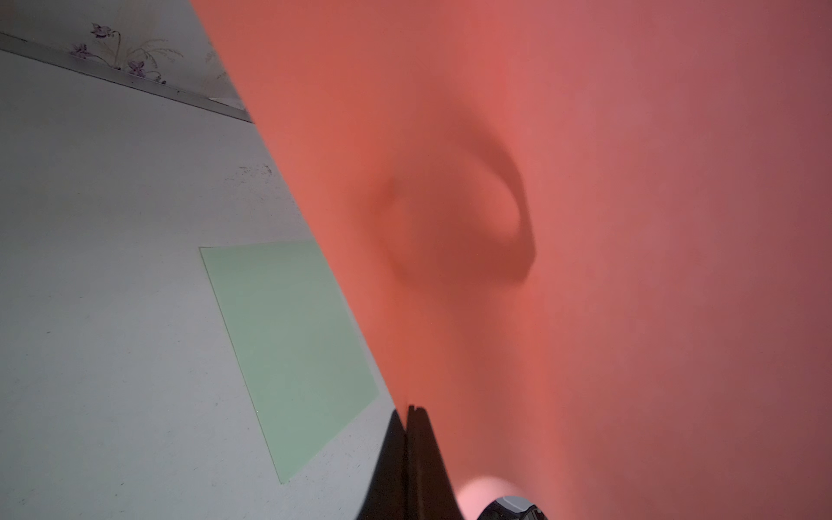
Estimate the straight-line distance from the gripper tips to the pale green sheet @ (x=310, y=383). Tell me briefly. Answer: I'd put it at 39.1 centimetres.
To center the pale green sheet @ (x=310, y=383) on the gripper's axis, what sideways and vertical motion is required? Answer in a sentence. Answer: It's 15.0 centimetres to the left and 26.6 centimetres down in the gripper's frame.
